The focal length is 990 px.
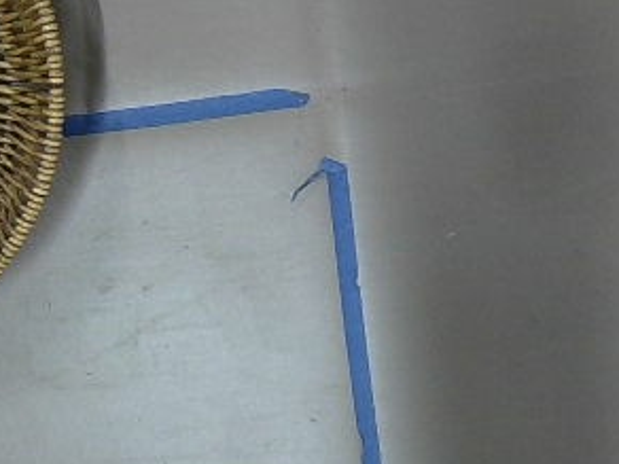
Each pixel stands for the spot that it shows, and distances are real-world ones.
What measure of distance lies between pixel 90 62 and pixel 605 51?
23.9 cm

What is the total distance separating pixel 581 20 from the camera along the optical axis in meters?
0.452

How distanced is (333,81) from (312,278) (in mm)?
95

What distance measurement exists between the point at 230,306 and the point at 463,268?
11.6 centimetres

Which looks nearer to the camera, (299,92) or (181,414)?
(299,92)

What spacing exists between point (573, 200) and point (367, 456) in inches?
6.44

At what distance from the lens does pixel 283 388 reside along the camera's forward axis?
0.495 metres

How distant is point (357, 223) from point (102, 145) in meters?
0.127

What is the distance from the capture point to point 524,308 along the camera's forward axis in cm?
47.8

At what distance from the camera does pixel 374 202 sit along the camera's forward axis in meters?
0.475

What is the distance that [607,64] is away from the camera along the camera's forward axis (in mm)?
455

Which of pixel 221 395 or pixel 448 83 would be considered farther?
pixel 221 395

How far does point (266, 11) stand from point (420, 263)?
0.456 ft

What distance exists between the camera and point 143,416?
0.503 metres

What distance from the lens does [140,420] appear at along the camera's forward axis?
50.4 cm

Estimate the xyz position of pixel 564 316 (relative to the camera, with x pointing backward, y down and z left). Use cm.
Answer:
(-47.7, 4.1, -12.5)

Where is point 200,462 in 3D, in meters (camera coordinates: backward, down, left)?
(-0.505, 0.119, 0.056)

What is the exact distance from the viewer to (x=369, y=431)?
495 mm

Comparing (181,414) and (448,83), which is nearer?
(448,83)

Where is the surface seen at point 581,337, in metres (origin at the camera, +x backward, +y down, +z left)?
(-0.479, 0.052, -0.133)

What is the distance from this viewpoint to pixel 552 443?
0.489 metres
